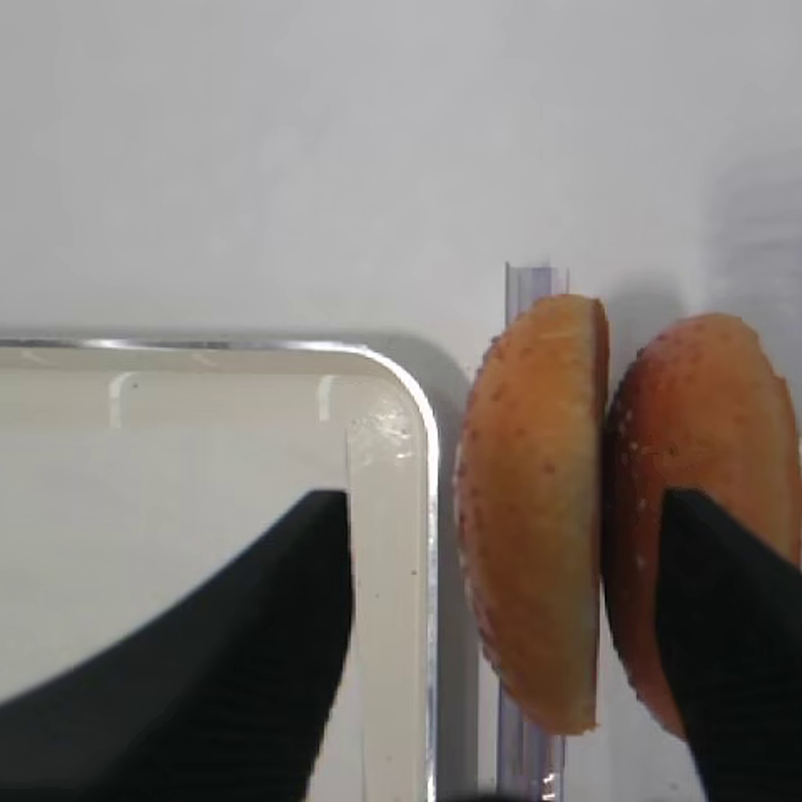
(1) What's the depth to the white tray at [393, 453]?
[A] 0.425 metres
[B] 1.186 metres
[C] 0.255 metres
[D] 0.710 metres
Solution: [C] 0.255 metres
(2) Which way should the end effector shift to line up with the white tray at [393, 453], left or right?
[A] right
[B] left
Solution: [B] left
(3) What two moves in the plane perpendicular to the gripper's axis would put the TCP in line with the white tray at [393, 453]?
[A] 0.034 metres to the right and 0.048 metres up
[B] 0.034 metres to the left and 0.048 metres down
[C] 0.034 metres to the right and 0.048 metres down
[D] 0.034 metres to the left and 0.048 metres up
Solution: [B] 0.034 metres to the left and 0.048 metres down
